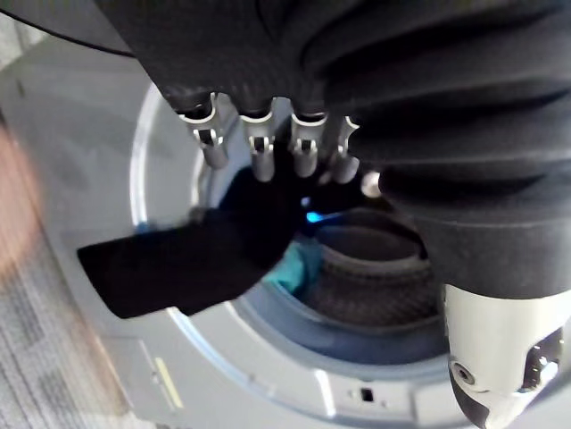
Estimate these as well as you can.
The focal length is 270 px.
the spot at pixel (122, 172) camera range: 28.8 cm
the spot at pixel (134, 96) vs the spot at pixel (484, 392) depth delta: 15.8 cm
nearer the camera, the spot at pixel (46, 45) or the spot at pixel (350, 116): the spot at pixel (350, 116)
